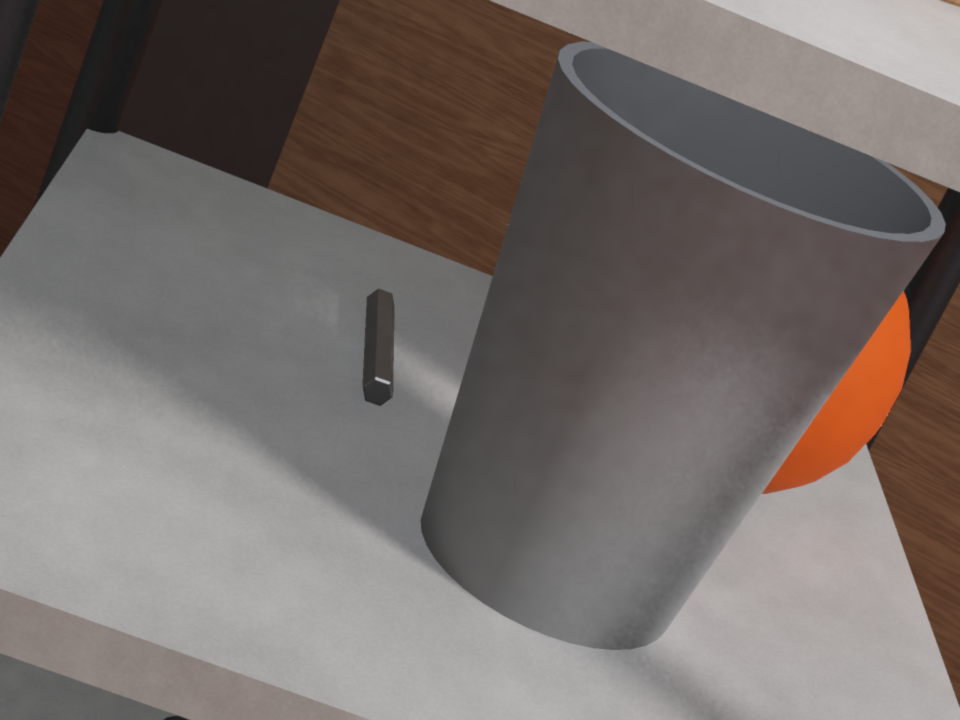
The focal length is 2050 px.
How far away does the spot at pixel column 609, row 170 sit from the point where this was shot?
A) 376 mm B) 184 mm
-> A)
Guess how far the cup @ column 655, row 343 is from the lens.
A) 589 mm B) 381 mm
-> B)
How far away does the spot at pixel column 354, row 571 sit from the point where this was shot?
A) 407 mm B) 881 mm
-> A)
